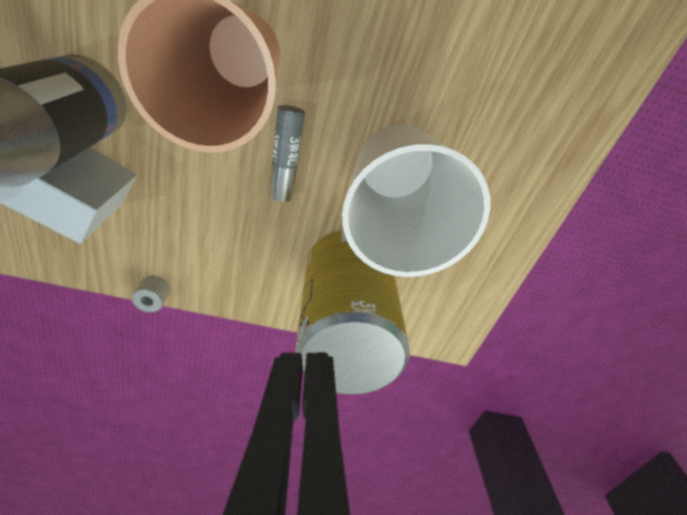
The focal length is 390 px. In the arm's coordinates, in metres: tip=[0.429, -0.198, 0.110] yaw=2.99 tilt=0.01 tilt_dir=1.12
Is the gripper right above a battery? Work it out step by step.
Battery: pixel (286, 152)
Going straight down, the gripper lands at: (324, 140)
Offset right in the image ≈ -0.027 m
Offset up in the image ≈ -0.002 m
Image right, in the arm's axes = (cos(yaw), sin(yaw)) = (cos(2.99), sin(2.99)) = (-0.989, 0.151)
Image up, in the arm's axes = (-sin(yaw), cos(yaw)) = (-0.151, -0.989)
Move = offset right × image right + offset up × image up = -0.027 × (-0.989, 0.151) + (-0.002) × (-0.151, -0.989) = (0.027, -0.002) m
Target = tip + move = (0.429, -0.198) + (0.027, -0.002) = (0.456, -0.200) m
Distance to move = √(0.027² + (-0.002)²) = 0.027 m
Lined up (within 0.02 m)? 0.027 ≥ 0.02, so no
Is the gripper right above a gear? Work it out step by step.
Gear: pixel (151, 293)
Going straight down, the gripper lands at: (324, 140)
Offset right in the image ≈ -0.149 m
Offset up in the image ≈ -0.121 m
Image right, in the arm's axes = (cos(yaw), sin(yaw)) = (cos(2.99), sin(2.99)) = (-0.989, 0.151)
Image up, in the arm's axes = (-sin(yaw), cos(yaw)) = (-0.151, -0.989)
Move = offset right × image right + offset up × image up = -0.149 × (-0.989, 0.151) + (-0.121) × (-0.151, -0.989) = (0.166, 0.097) m
Target = tip + move = (0.429, -0.198) + (0.166, 0.097) = (0.595, -0.101) m
Distance to move = √(0.166² + 0.097²) = 0.192 m
Lined up (within 0.02 m)? 0.192 ≥ 0.02, so no
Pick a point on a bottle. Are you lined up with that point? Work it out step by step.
Bottle: pixel (54, 114)
Going straight down, the gripper lands at: (324, 140)
Offset right in the image ≈ -0.135 m
Offset up in the image ≈ 0.037 m
Image right, in the arm's axes = (cos(yaw), sin(yaw)) = (cos(2.99), sin(2.99)) = (-0.989, 0.151)
Image up, in the arm's axes = (-sin(yaw), cos(yaw)) = (-0.151, -0.989)
Move = offset right × image right + offset up × image up = -0.135 × (-0.989, 0.151) + 0.037 × (-0.151, -0.989) = (0.128, -0.057) m
Target = tip + move = (0.429, -0.198) + (0.128, -0.057) = (0.557, -0.255) m
Distance to move = √(0.128² + (-0.057)²) = 0.140 m
Lined up (within 0.02 m)? 0.140 ≥ 0.02, so no
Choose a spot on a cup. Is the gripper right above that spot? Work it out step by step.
Cup: pixel (413, 203)
Going straight down, the gripper lands at: (324, 140)
Offset right in the image ≈ 0.065 m
Offset up in the image ≈ -0.042 m
Image right, in the arm's axes = (cos(yaw), sin(yaw)) = (cos(2.99), sin(2.99)) = (-0.989, 0.151)
Image up, in the arm's axes = (-sin(yaw), cos(yaw)) = (-0.151, -0.989)
Move = offset right × image right + offset up × image up = 0.065 × (-0.989, 0.151) + (-0.042) × (-0.151, -0.989) = (-0.058, 0.051) m
Target = tip + move = (0.429, -0.198) + (-0.058, 0.051) = (0.371, -0.147) m
Distance to move = √((-0.058)² + 0.051²) = 0.077 m
Lined up (within 0.02 m)? 0.077 ≥ 0.02, so no
